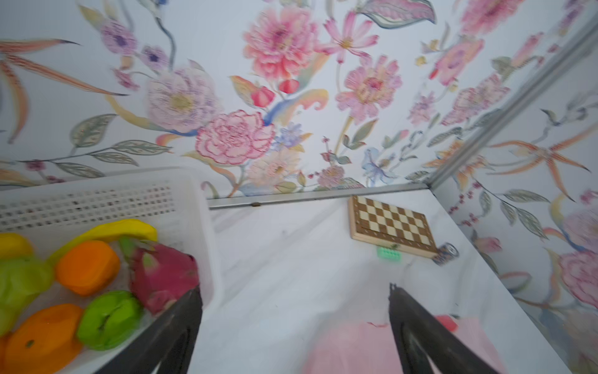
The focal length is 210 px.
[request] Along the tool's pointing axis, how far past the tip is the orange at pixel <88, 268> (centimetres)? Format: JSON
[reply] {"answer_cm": 16.3}
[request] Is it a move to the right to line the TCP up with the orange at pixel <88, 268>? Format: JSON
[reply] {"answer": false}
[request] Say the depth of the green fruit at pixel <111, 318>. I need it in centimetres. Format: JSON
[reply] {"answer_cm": 27.6}
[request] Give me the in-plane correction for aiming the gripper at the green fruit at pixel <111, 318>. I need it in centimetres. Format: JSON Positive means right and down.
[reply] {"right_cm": -24.4, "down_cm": 18.7}
